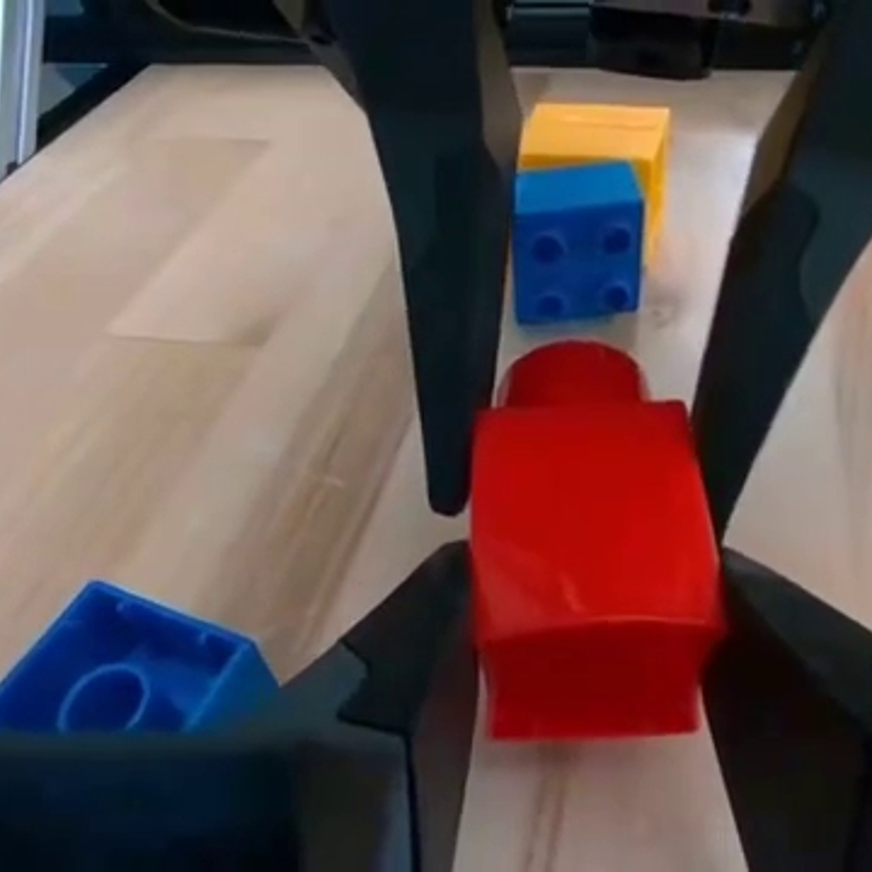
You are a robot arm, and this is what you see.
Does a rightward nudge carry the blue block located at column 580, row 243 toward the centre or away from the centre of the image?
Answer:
away from the centre
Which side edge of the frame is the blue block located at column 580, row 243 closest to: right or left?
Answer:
right
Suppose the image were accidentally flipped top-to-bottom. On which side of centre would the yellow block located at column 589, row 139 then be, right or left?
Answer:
right
